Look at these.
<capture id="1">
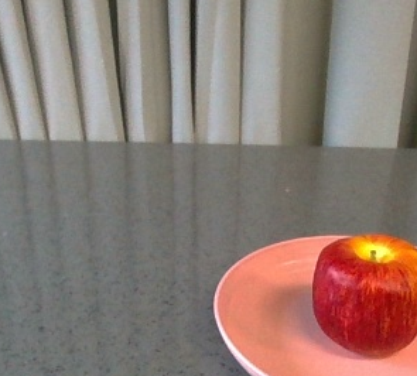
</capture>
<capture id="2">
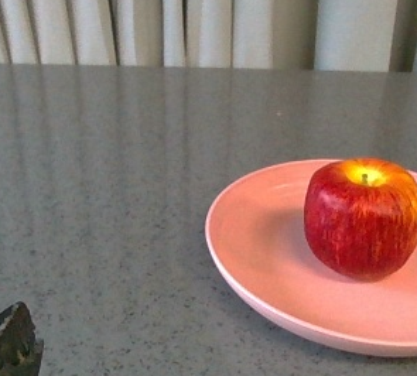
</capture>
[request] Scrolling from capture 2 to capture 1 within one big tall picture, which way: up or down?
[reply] up
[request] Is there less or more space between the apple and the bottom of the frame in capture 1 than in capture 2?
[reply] less
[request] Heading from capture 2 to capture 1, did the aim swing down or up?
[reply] up
